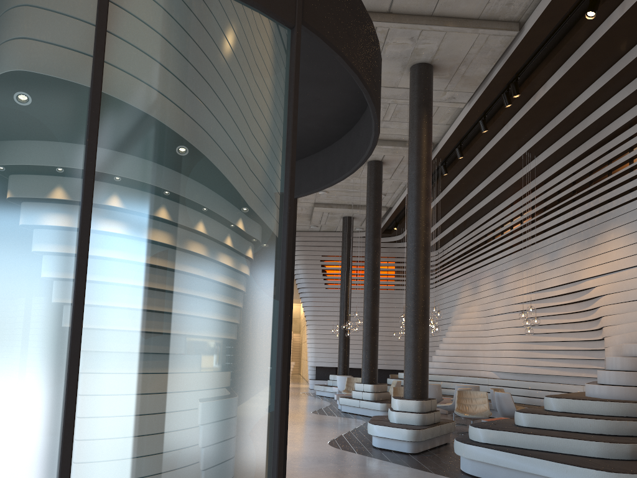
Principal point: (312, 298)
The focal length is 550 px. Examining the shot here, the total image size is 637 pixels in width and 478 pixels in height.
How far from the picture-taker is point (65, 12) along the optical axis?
4.71 ft

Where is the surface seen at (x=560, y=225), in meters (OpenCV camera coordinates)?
(4.96, -1.45, 10.94)

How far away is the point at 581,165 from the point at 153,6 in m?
10.6

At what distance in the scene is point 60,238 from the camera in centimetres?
139

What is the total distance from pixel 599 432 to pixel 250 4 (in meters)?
5.95

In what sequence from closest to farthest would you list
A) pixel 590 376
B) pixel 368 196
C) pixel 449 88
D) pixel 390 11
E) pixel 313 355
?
pixel 390 11 → pixel 449 88 → pixel 590 376 → pixel 368 196 → pixel 313 355

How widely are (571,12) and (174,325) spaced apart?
320 inches

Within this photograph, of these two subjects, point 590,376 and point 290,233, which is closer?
point 290,233

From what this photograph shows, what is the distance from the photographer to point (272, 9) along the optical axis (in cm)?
176

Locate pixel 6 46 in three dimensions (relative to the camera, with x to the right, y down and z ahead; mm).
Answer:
(-768, -633, 1379)

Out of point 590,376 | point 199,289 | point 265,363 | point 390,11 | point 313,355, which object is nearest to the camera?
point 199,289

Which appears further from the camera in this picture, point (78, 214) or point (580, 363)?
point (580, 363)

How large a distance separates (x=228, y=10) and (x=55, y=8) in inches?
19.6

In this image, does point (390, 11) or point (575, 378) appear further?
point (575, 378)

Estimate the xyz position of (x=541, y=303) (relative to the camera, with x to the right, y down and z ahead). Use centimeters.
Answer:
(494, 11, 1181)

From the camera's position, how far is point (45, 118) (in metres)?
1.39

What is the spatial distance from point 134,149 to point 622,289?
9.20 m

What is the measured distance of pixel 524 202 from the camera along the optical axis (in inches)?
509

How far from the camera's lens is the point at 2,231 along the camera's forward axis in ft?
4.39

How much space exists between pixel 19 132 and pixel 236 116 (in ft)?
1.96

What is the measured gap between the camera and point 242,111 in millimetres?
1684

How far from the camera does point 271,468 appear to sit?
5.55 ft

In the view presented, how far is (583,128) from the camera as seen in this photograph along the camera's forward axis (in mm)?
9590
